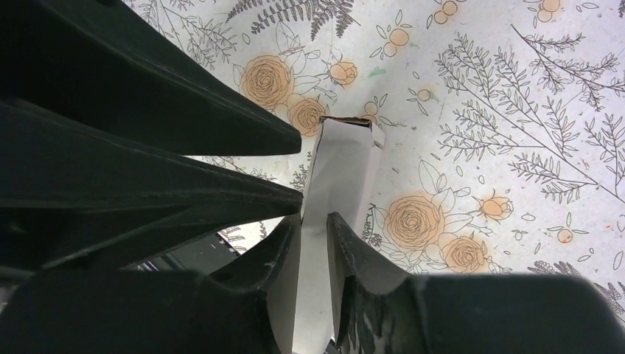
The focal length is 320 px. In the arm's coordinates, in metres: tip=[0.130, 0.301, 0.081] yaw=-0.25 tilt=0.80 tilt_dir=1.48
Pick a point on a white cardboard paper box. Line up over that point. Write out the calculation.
White cardboard paper box: pixel (350, 138)
Spot straight below the gripper: (314, 218)
Error right in the picture ~ 0.016 m
Error up in the picture ~ 0.037 m
Picture right, in the arm's axes = (cos(yaw), sin(yaw)) = (cos(-0.25), sin(-0.25)) = (0.969, -0.247)
Picture up, in the arm's axes = (-sin(yaw), cos(yaw)) = (0.247, 0.969)
Move = error right * picture right + error up * picture up = 0.016 * (0.969, -0.247) + 0.037 * (0.247, 0.969) = (0.025, 0.032) m
New position = tip + move = (0.130, 0.301) + (0.025, 0.032) = (0.155, 0.333) m
Distance to move = sqrt(0.025**2 + 0.032**2) = 0.041 m
Lined up before the move (within 0.02 m)? 0.041 >= 0.02, so no
